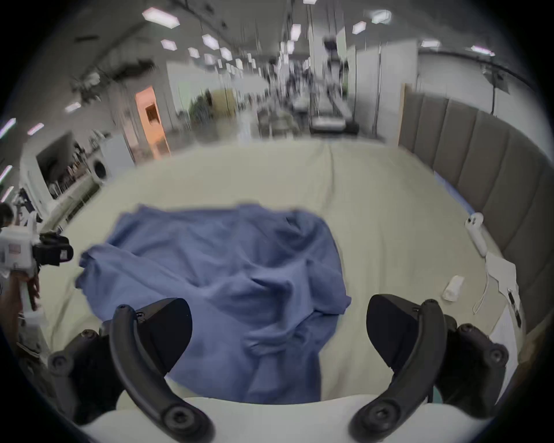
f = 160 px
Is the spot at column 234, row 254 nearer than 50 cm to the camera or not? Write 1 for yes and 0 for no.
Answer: 1
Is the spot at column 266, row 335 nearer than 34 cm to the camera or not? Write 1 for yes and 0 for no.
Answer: 1
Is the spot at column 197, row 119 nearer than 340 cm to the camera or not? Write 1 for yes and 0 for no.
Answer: 0
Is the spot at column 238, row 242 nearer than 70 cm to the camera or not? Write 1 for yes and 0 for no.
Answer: 1
